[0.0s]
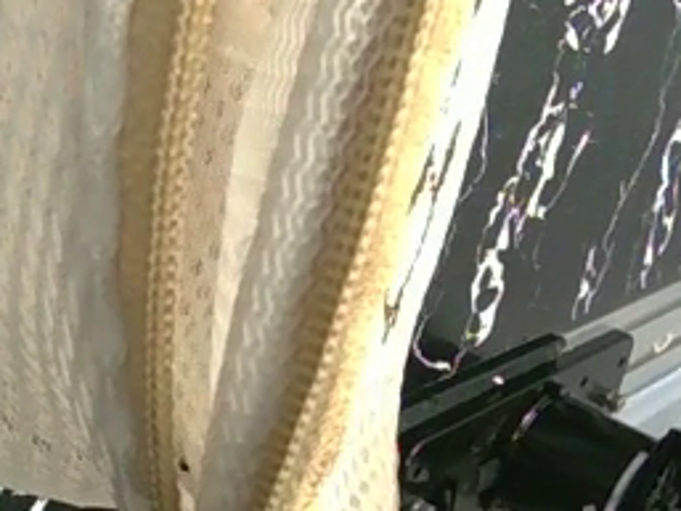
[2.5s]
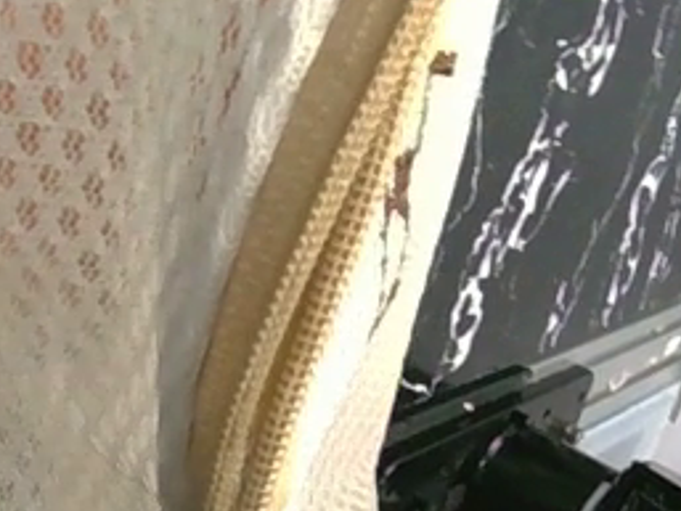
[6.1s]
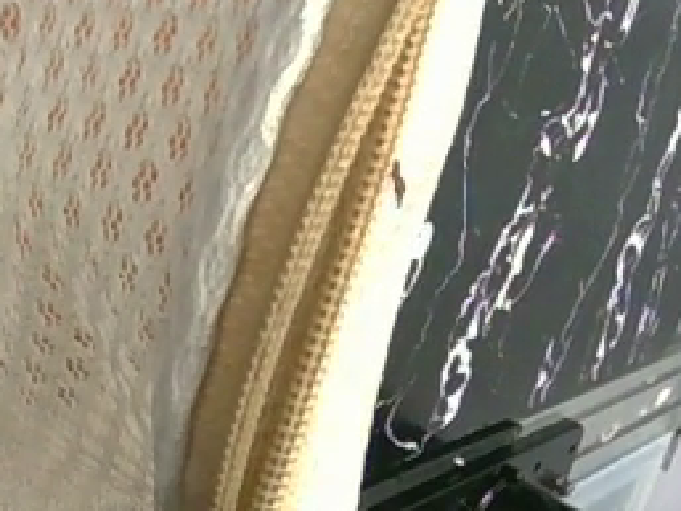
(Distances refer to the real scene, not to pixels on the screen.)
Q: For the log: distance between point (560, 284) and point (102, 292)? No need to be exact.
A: roughly 18 inches
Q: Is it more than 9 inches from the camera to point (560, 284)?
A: yes
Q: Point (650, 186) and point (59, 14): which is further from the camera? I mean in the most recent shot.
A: Point (650, 186), I'd say.
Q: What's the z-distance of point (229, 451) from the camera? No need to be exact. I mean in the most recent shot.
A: About 4 inches.
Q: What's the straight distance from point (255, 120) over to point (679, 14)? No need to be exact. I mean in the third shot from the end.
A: About 17 inches, straight-line.
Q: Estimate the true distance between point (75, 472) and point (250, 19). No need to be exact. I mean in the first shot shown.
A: Close to 3 inches.
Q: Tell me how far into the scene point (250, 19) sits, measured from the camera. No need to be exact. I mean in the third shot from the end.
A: 5 inches or so.
